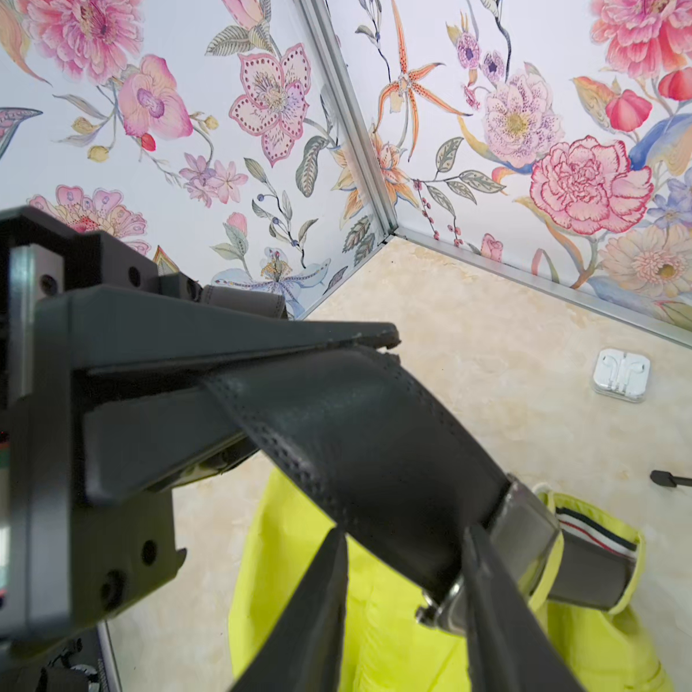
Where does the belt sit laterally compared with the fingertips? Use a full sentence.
The left-right offset of the belt with respect to the end effector is 0.8 centimetres to the left.
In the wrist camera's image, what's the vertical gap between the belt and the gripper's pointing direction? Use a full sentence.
Aligning the fingers with the belt, as seen in the wrist camera, takes a vertical move of 2.6 centimetres up.
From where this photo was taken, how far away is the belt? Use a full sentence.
The belt appears at a camera distance of 8.7 centimetres.
